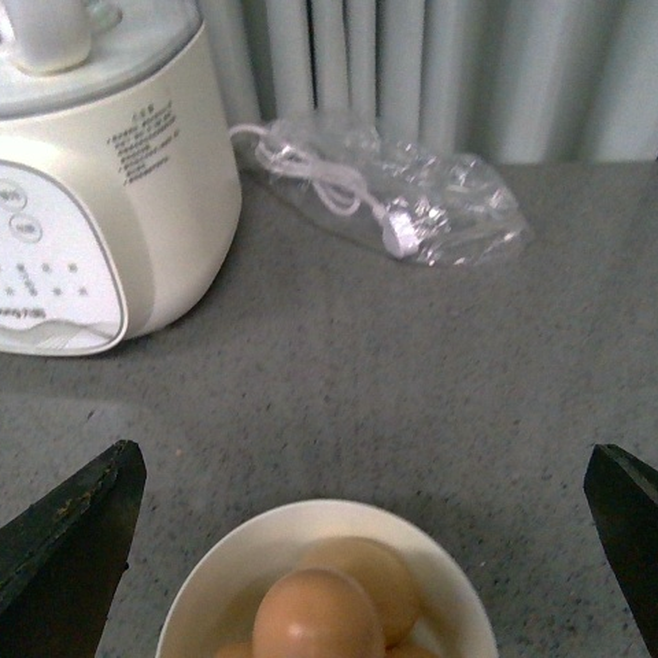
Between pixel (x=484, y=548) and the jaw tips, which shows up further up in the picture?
The jaw tips
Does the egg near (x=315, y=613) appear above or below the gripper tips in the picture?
Below
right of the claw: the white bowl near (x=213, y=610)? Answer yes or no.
No
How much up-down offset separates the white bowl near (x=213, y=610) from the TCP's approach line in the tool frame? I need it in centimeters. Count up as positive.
-13.1
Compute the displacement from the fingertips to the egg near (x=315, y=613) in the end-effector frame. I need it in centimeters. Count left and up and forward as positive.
+0.6, -8.2, +2.2
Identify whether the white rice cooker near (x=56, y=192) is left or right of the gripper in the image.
left
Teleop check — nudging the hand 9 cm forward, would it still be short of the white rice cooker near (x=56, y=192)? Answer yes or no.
Yes
